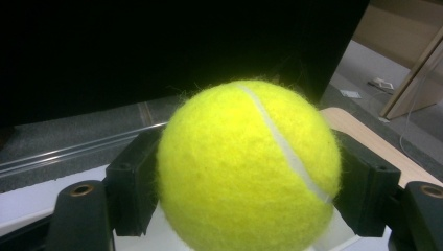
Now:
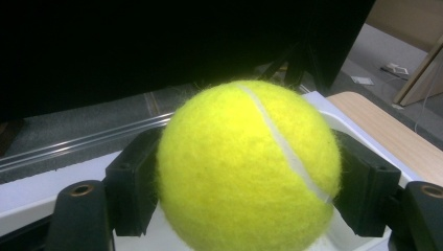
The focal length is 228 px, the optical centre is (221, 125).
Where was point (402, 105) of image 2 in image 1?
[388, 118]
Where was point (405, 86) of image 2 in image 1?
[391, 100]
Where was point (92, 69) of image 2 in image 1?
[87, 78]
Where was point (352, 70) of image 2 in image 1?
[341, 84]
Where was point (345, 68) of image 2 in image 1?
[333, 81]
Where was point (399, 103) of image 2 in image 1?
[385, 116]
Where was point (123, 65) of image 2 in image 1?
[118, 75]
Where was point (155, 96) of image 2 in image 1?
[148, 106]
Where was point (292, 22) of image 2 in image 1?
[283, 37]
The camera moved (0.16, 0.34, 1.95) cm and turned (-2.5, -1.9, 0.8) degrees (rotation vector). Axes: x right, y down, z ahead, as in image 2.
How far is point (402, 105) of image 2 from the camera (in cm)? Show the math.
In image 1: (388, 118)
Lens distortion: small
Corrected for the turn = (388, 118) rotated by (2.5, 1.9, -0.8) degrees = (400, 105)
Disparity in x = 400 − 402 = -2 px, too small to triangulate
Depth ≈ 141.0 cm
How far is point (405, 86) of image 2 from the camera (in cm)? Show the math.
In image 1: (391, 100)
Lens distortion: small
Corrected for the turn = (391, 100) rotated by (2.5, 1.9, -0.8) degrees = (404, 87)
Disparity in x = 404 − 405 = -1 px, too small to triangulate
Depth ≈ 134.0 cm
